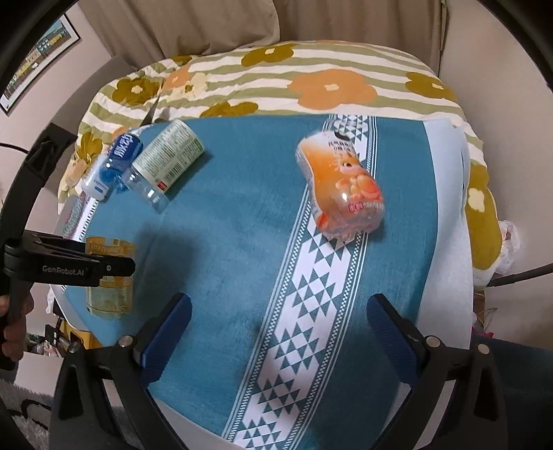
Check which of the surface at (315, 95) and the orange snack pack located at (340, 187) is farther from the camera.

surface at (315, 95)

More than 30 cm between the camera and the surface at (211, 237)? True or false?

false

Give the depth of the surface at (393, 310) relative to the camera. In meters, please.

0.09

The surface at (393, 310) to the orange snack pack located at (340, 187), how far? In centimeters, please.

9

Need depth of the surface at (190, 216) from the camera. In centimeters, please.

24

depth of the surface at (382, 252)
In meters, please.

0.17

